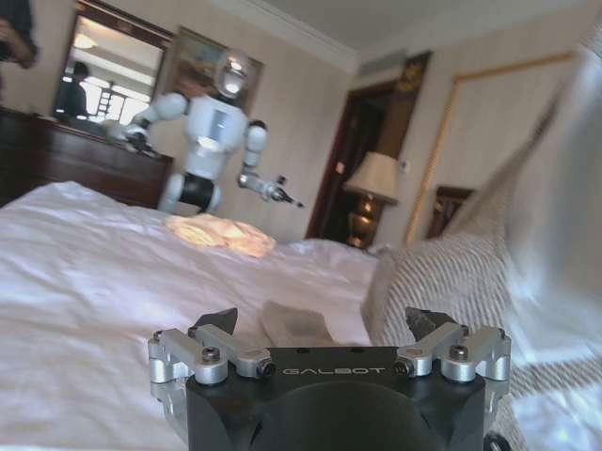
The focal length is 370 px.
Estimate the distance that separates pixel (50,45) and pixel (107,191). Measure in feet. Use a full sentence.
As the crow flies, pixel (50,45) to pixel (107,191) is 4.0 feet.
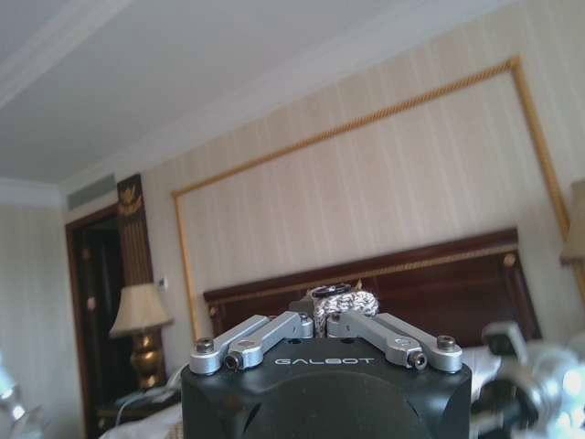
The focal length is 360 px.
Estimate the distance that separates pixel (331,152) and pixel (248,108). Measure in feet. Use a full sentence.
As the crow flies, pixel (331,152) to pixel (248,108) is 2.4 feet.
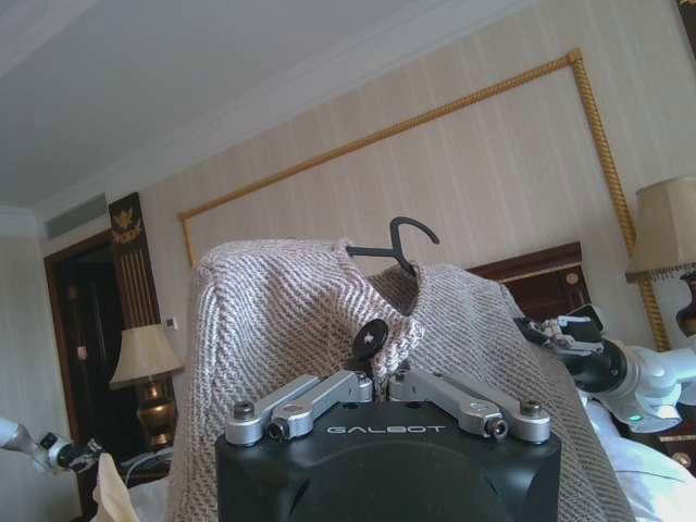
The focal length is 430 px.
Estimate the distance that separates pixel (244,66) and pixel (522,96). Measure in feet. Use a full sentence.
As the crow flies, pixel (244,66) to pixel (522,96) is 4.7 feet.
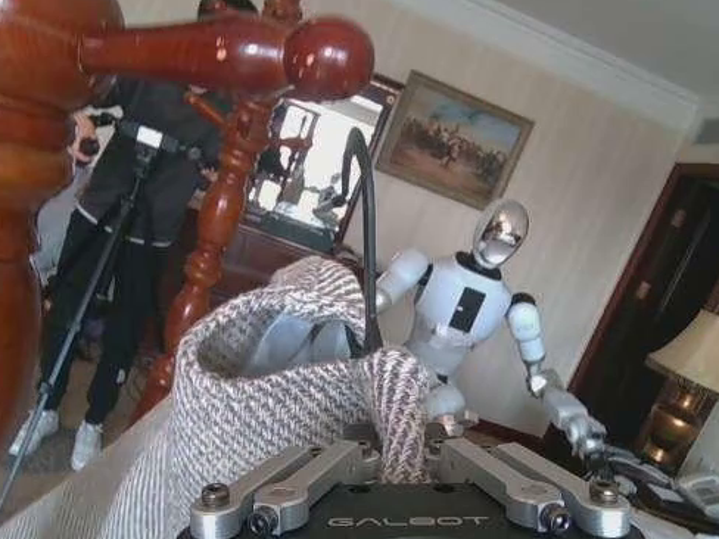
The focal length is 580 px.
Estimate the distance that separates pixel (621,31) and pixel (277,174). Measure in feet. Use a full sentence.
As the crow flies, pixel (621,31) to pixel (277,174) is 6.6 feet.
